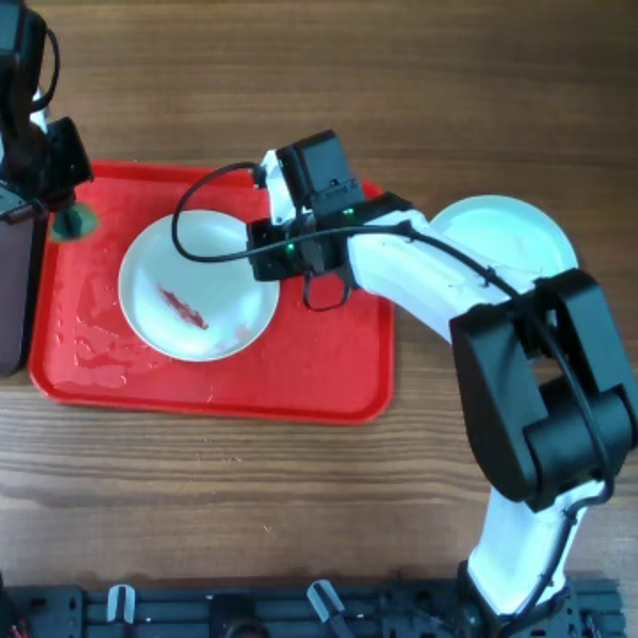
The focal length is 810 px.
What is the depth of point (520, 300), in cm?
51.0
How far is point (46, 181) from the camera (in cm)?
72.2
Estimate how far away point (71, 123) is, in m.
0.745
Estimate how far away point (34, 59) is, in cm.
66.3
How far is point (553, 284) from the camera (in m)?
0.502
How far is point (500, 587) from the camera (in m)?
0.648
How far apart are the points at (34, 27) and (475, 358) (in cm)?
43.8
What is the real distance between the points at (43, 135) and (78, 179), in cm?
5.2
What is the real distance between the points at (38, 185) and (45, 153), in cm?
3.2
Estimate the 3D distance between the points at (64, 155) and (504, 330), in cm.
42.8
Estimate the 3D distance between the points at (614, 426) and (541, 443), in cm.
4.8
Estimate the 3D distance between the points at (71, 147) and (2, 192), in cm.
7.6
